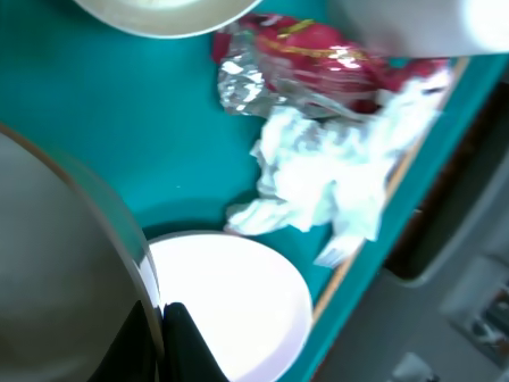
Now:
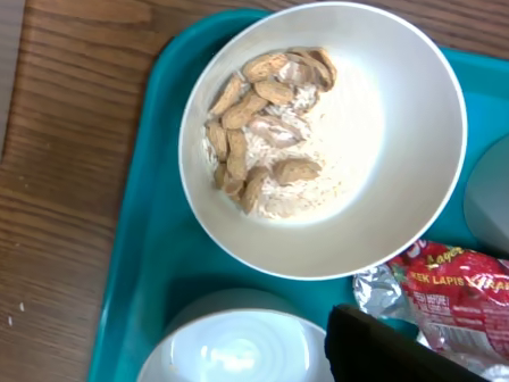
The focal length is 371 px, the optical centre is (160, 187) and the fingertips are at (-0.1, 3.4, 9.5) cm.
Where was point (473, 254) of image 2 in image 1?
[320, 25]
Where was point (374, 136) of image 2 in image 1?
out of view
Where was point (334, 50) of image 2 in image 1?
out of view
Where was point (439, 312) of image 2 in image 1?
[282, 71]
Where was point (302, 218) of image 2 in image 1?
[173, 1]
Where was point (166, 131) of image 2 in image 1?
out of view
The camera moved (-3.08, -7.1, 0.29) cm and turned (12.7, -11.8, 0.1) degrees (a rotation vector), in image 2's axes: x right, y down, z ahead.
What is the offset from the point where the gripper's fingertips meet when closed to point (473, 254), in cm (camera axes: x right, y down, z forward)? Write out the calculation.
Same point in image 1: (320, 25)
Lens distortion: small
With the camera's turn undone = (320, 25) rotated by (-12.7, 11.8, -0.1) degrees = (404, 103)
Shift in y = 103 - 254 = -151 px
Pixels from centre = 103 - 187 = -84 px
Depth = (focal length × move down - pixels from centre × move ahead) / shift = (371 × (-7.1) - (-84) × 0.29) / (-151) = (-2634.1 - (-24.36)) / (-151) = -2609.74 / (-151) = 17.3 cm
Right of the camera ≈ 14.8 cm
Down from the camera ≈ 3.2 cm
From the fingertips = (right, down, depth) - fingertips = (14.8, 3.2, 17.3) - (-0.1, 3.4, 9.5) = (14.9, -0.2, 7.8) cm
Is that point where the fingertips would close? no
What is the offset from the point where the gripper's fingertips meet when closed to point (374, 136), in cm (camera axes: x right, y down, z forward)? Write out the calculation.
Same point in image 1: out of view, so can't triangulate
Depth ≈ 19.2 cm
Right of the camera = (x - centre x) × depth / focal length = (374 - 160) × 19.2 / 371 = 11.1 cm
Down from the camera = (y - centre y) × depth / focal length = (136 - 187) × 19.2 / 371 = -2.6 cm
From the fingertips = (right, down, depth) - fingertips = (11.1, -2.6, 19.2) - (-0.1, 3.4, 9.5) = (11.2, -6.0, 9.7) cm
Is that point where the fingertips would close? no
